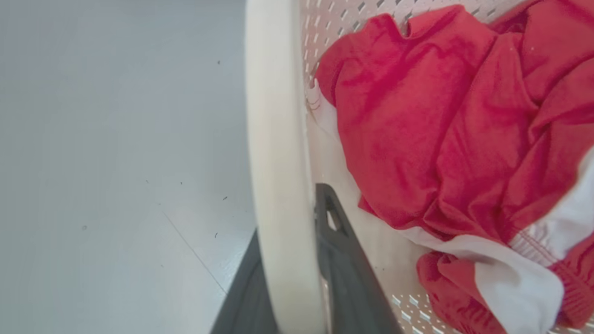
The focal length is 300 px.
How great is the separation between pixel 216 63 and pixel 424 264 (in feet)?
0.688

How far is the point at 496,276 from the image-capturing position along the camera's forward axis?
136 mm

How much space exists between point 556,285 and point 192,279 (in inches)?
8.97

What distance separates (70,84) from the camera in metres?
0.238

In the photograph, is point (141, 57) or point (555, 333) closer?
point (555, 333)

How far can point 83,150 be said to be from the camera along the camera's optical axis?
0.237m

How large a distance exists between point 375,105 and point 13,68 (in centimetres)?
28.5

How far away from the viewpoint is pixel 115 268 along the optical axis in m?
0.233

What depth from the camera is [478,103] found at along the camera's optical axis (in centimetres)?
18.6

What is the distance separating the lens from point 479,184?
18.3 cm

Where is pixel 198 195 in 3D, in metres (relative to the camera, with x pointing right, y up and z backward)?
(-0.077, -0.022, -0.236)

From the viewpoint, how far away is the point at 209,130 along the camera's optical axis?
9.34 inches

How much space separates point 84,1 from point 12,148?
0.131 meters

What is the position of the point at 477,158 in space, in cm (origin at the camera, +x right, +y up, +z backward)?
(11.5, 0.5, -18.4)

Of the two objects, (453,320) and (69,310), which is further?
(69,310)

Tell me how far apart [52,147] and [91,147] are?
3.1 cm

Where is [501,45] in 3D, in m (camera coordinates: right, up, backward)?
(0.133, 0.080, -0.186)

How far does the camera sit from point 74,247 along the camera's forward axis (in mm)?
234

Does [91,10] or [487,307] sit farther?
[91,10]

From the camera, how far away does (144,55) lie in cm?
24.0

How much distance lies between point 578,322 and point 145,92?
0.323m
